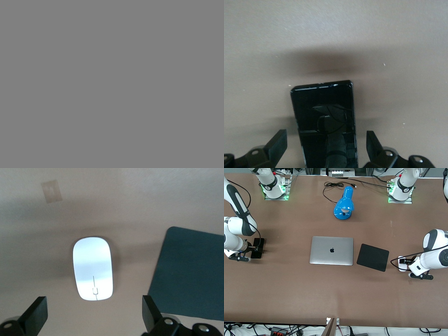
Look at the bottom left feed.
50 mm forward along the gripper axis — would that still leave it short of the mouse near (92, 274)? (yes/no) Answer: yes
